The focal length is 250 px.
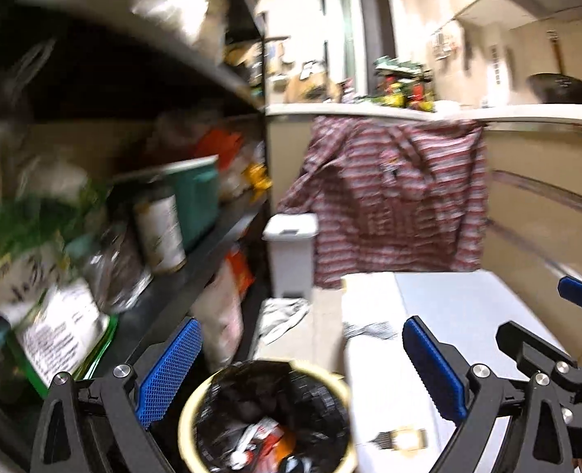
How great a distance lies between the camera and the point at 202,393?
1.126 ft

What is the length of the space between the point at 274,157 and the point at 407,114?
0.63m

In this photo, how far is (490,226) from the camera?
677 mm

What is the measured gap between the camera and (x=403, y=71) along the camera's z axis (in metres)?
1.25

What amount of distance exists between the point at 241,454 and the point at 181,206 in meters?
0.50

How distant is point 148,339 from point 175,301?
8.1 cm

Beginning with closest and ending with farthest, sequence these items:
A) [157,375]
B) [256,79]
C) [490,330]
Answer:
[157,375] → [490,330] → [256,79]

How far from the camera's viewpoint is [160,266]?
0.35m

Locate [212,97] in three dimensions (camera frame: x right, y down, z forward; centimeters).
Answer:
(-22.7, -39.4, 61.7)

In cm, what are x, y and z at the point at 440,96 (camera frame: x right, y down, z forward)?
(92.9, -90.5, 121.0)

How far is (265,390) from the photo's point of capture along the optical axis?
0.41 metres

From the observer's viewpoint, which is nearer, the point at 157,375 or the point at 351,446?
the point at 157,375

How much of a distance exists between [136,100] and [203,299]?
0.50 metres

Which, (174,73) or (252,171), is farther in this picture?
(252,171)

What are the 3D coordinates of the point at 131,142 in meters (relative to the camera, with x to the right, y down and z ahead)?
(-0.515, -0.305, 0.653)

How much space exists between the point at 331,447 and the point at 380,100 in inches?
65.72

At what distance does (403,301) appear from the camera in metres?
0.53

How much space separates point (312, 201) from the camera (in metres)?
1.11

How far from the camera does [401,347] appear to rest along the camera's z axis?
0.40m

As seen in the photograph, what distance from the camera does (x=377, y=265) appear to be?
1157 mm

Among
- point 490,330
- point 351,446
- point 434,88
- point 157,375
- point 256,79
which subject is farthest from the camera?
point 434,88

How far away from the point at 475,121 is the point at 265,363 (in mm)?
1006

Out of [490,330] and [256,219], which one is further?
[256,219]
